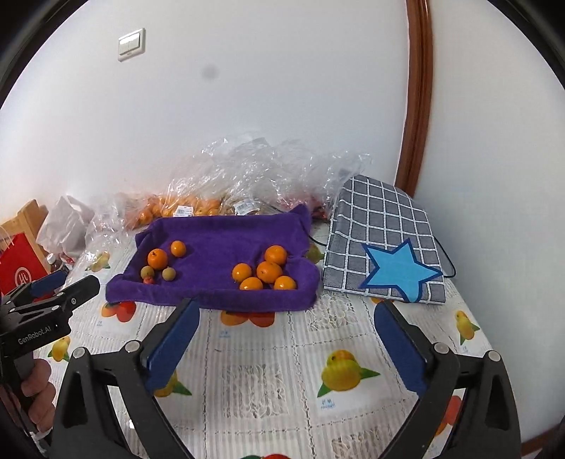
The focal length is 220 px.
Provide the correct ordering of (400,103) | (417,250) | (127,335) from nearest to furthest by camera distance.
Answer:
1. (127,335)
2. (417,250)
3. (400,103)

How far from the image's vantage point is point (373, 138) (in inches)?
21.98

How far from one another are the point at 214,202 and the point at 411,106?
0.626 meters

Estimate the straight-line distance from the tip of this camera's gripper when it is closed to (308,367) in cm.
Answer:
18.0

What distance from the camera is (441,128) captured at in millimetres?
424

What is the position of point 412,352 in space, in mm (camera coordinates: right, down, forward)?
(49, 44, 66)

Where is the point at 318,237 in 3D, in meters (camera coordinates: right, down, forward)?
(0.069, -0.006, 0.472)

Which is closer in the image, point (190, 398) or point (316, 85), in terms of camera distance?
point (190, 398)

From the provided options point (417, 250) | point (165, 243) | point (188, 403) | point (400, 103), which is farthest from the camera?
point (400, 103)

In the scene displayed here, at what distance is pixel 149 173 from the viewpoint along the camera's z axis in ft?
1.737

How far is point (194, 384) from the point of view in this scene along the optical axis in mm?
218

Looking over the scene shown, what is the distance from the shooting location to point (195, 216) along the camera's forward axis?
46.4 cm

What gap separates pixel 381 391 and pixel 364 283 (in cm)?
17.6

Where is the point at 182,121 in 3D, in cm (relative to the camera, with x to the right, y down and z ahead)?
(-27.5, -31.3, 46.5)

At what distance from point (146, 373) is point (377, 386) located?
10.76 inches

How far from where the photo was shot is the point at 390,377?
8.86 inches

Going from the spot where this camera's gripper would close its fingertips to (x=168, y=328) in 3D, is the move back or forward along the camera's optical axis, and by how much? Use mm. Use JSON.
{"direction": "back", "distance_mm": 51}

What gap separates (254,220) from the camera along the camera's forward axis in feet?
1.531

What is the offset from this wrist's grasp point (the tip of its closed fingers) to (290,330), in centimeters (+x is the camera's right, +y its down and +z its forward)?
(0.4, 9.4, 16.7)

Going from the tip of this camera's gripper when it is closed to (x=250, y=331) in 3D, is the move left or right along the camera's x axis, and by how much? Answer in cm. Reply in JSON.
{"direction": "left", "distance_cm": 5.4}

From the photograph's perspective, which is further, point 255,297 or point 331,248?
point 331,248

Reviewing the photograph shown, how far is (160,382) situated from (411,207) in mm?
560

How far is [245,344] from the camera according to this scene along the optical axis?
0.276 meters

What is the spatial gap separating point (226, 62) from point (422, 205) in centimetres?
68.1

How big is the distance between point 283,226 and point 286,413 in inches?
13.84

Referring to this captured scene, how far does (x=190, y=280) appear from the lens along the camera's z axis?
0.359 metres
